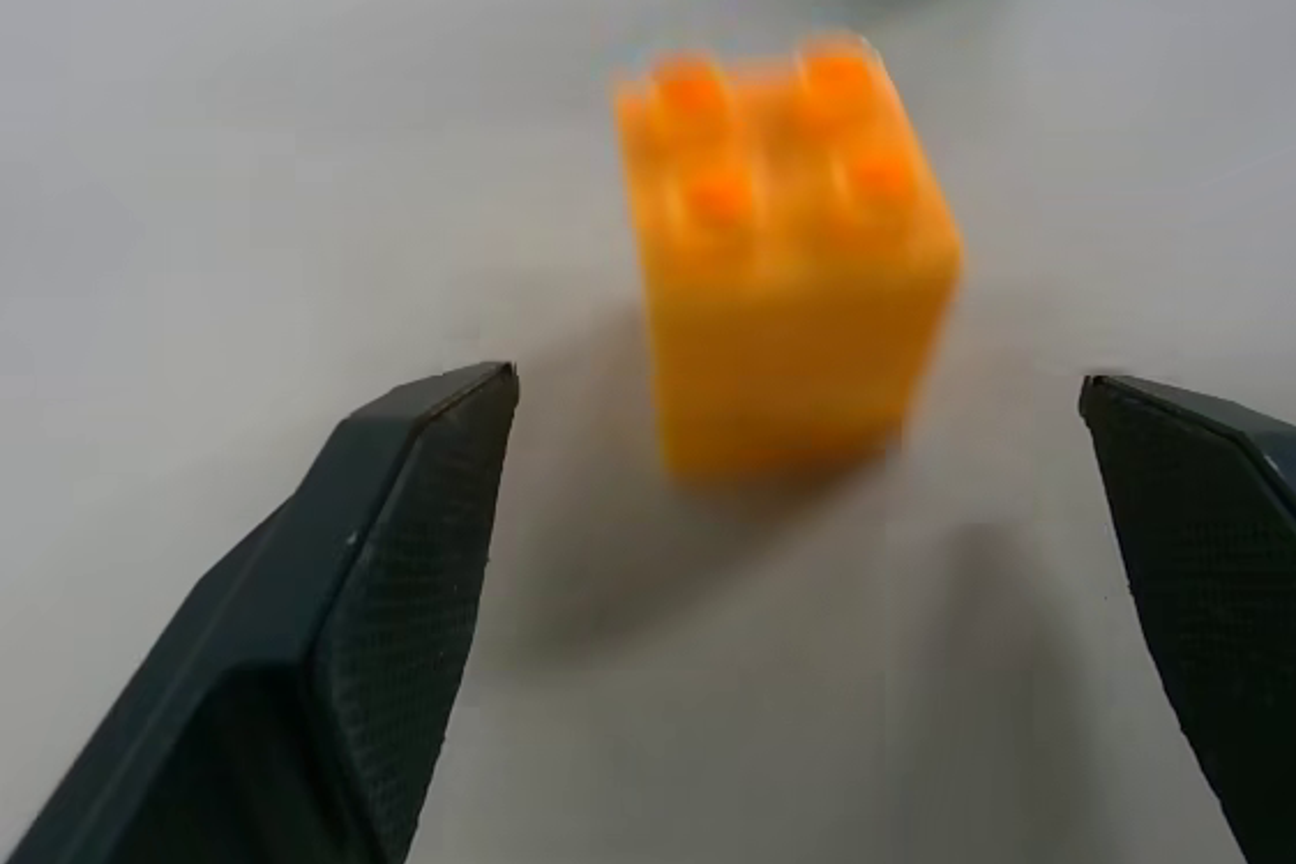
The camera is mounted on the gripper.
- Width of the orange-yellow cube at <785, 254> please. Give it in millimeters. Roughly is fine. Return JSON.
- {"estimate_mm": 32}
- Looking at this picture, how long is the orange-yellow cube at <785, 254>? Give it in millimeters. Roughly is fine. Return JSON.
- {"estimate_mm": 48}
